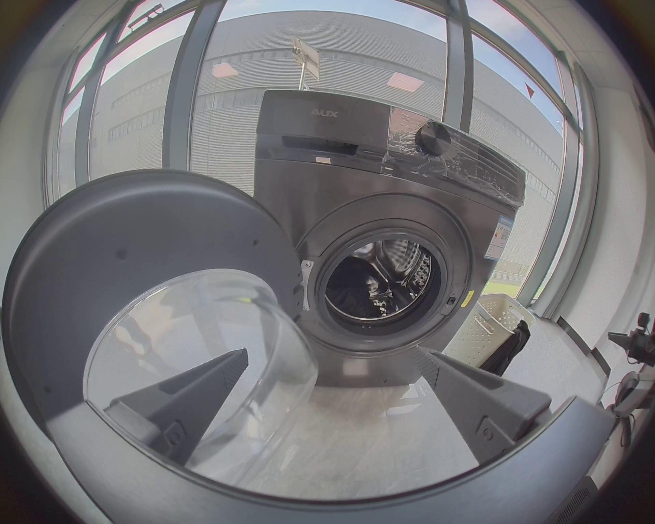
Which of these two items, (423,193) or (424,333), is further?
(424,333)

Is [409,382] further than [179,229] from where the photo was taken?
Yes

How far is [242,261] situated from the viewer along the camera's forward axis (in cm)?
18.1

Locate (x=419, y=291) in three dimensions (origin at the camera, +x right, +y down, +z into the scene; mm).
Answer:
(276, 87, 486)

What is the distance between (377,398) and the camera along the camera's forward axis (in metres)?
0.573

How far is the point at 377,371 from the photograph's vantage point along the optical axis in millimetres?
536

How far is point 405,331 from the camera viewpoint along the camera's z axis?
1.490 ft

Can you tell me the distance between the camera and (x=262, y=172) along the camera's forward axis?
0.273 metres

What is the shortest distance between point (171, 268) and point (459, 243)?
47.2 cm

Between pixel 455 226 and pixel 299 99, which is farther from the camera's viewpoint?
pixel 455 226

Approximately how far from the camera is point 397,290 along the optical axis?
698 mm

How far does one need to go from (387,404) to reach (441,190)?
737mm

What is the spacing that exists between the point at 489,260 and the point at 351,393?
0.651m

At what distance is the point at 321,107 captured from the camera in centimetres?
22.5

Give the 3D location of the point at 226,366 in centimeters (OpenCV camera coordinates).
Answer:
(-5.1, 5.4, 7.5)

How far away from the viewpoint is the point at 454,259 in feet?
1.170

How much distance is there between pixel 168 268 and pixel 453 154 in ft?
1.405
